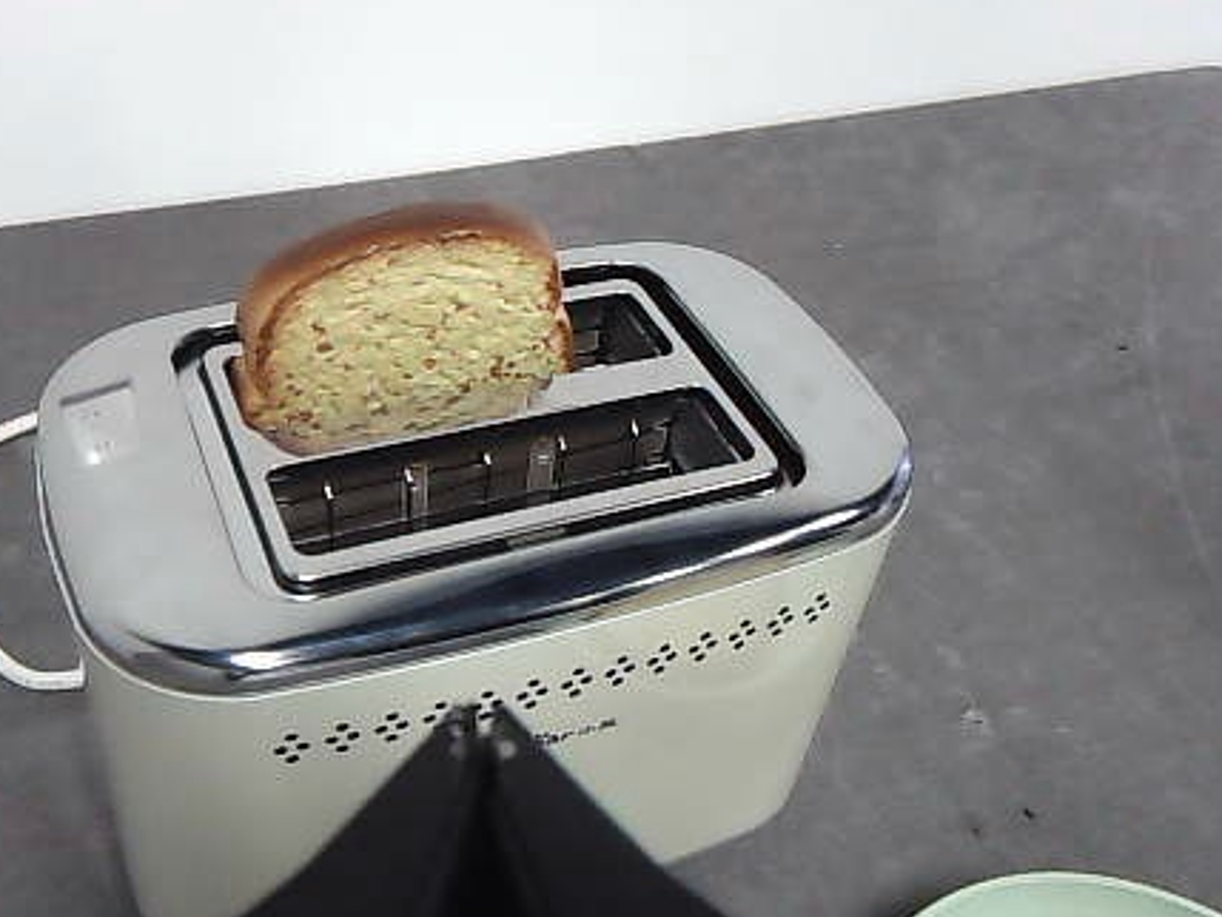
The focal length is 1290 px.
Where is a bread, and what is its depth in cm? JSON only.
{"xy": [417, 317], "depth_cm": 38.9}
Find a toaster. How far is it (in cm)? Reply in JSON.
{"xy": [633, 565], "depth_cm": 34.3}
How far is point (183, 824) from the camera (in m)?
0.37
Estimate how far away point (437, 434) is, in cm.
38.3
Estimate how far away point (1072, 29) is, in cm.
94.7
